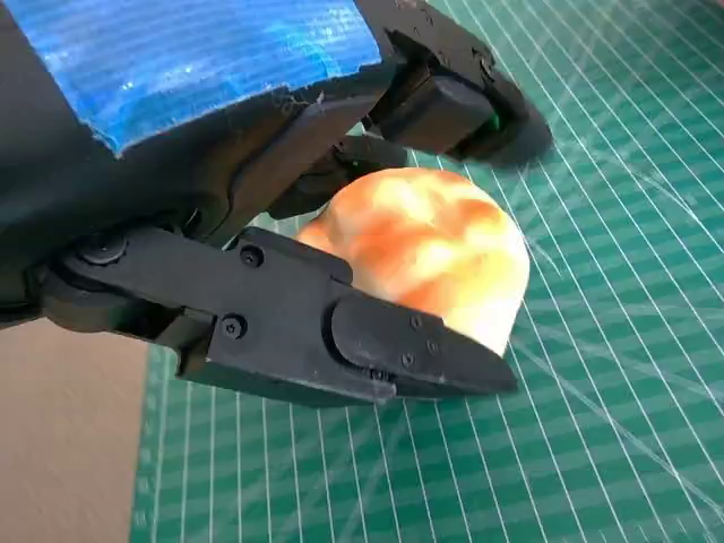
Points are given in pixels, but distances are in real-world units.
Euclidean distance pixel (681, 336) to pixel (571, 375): 3.3 cm
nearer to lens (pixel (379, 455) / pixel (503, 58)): pixel (379, 455)
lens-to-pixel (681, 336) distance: 12.6 cm
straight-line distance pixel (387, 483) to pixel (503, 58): 18.3 cm
